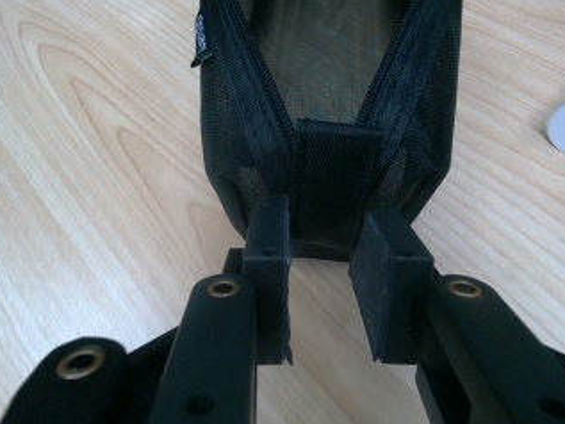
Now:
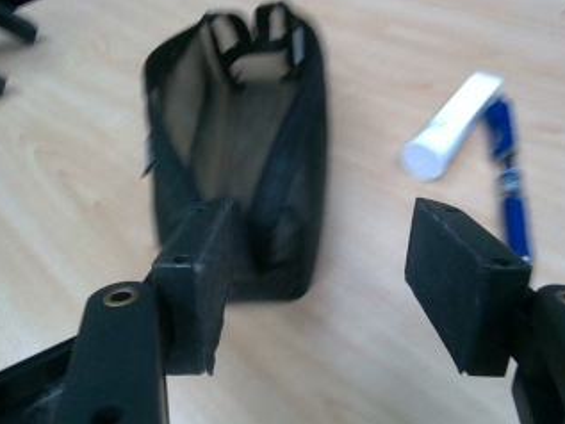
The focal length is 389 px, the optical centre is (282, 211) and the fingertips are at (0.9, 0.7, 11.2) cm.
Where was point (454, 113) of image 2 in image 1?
out of view
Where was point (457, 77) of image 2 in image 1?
out of view
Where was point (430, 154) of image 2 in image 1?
out of view
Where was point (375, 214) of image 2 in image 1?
[506, 196]
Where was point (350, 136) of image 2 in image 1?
[469, 78]
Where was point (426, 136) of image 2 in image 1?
out of view
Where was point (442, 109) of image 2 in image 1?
out of view
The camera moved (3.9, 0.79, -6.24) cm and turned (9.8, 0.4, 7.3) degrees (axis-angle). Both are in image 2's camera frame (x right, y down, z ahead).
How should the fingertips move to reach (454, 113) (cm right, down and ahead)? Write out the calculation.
Match in image 1: out of view, so can't triangulate
Depth ≈ 23.7 cm
Right of the camera = (x - centre x) × depth / focal length = (454 - 282) × 23.7 / 389 = 10.5 cm
Down from the camera = (y - centre y) × depth / focal length = (113 - 211) × 23.7 / 389 = -6.0 cm
From the fingertips = (right, down, depth) - fingertips = (10.5, -6.0, 23.7) - (0.9, 0.7, 11.2) = (9.6, -6.7, 12.5) cm
Between the fingers? no
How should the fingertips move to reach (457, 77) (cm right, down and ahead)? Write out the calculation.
Match in image 1: out of view, so can't triangulate
Depth ≈ 29.5 cm
Right of the camera = (x - centre x) × depth / focal length = (457 - 282) × 29.5 / 389 = 13.3 cm
Down from the camera = (y - centre y) × depth / focal length = (77 - 211) × 29.5 / 389 = -10.2 cm
From the fingertips = (right, down, depth) - fingertips = (13.3, -10.2, 29.5) - (0.9, 0.7, 11.2) = (12.4, -10.9, 18.3) cm
Between the fingers? no
